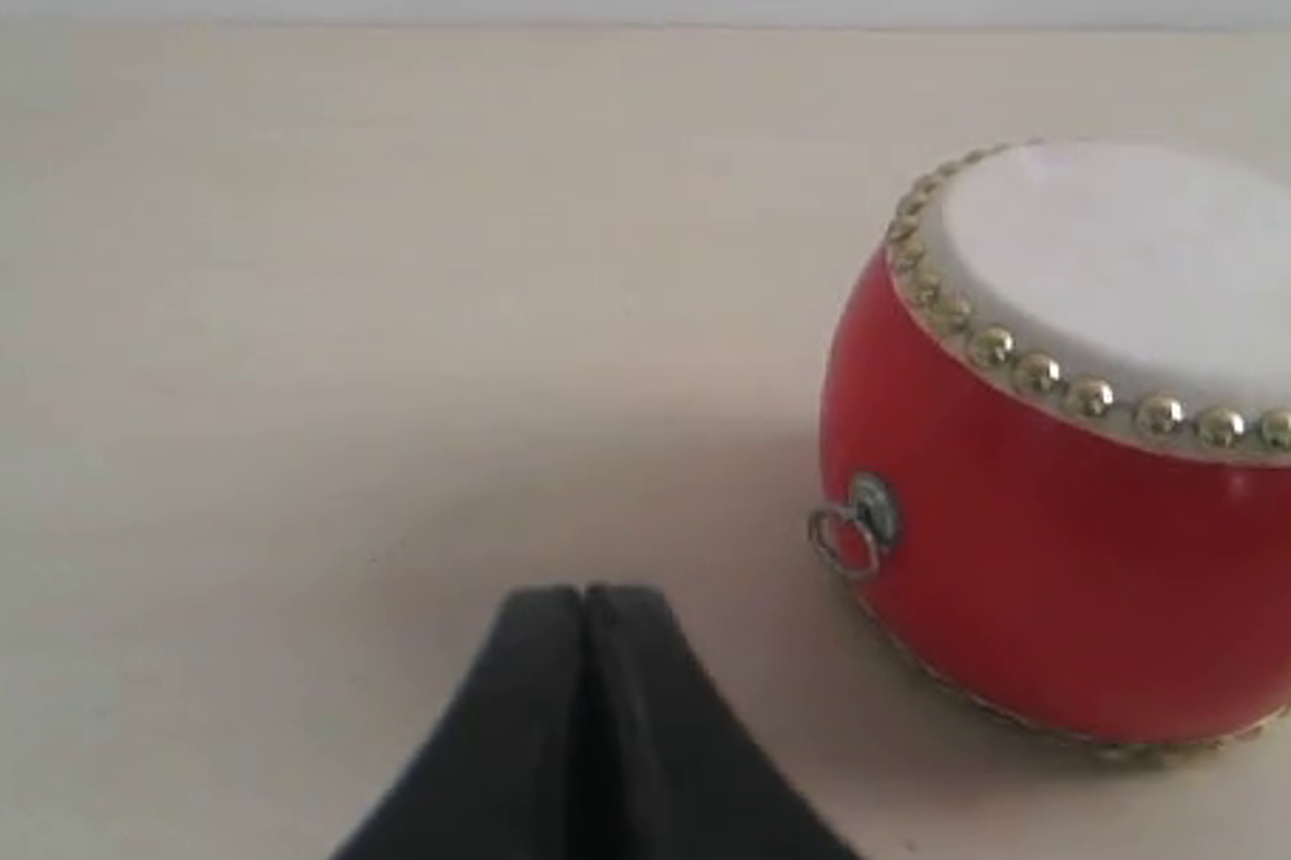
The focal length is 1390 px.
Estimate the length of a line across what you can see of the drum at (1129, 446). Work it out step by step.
Physical size ≈ 14.6 cm
Opposite edges: (1068, 734), (1192, 154)
Apparent size = √((1192 − 1068)² + (734 − 154)²) = 593 px
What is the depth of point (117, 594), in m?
0.365
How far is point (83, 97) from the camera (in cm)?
60.3
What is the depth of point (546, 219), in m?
0.533
